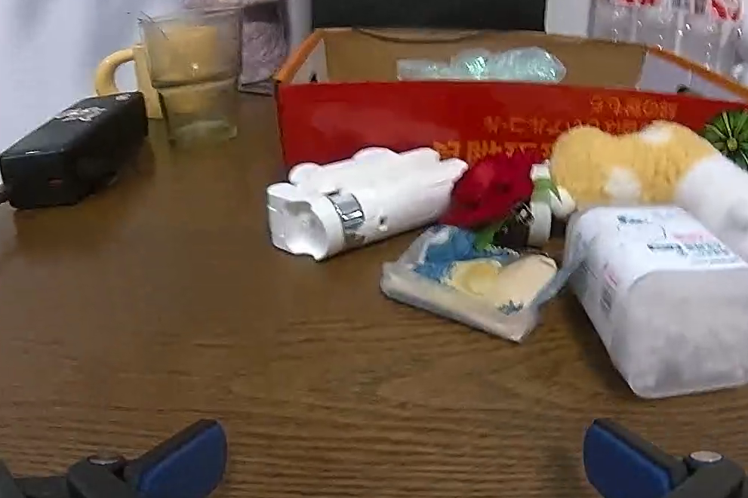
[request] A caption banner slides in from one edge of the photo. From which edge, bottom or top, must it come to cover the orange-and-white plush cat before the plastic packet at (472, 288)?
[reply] top
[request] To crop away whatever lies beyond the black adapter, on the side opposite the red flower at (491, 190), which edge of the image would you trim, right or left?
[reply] left
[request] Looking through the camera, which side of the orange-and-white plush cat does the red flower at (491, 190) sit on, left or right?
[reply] left
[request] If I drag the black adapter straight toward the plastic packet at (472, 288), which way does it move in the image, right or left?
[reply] right
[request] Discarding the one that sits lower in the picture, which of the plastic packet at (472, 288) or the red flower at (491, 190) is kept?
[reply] the red flower
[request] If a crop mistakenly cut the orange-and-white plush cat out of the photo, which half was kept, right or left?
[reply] left
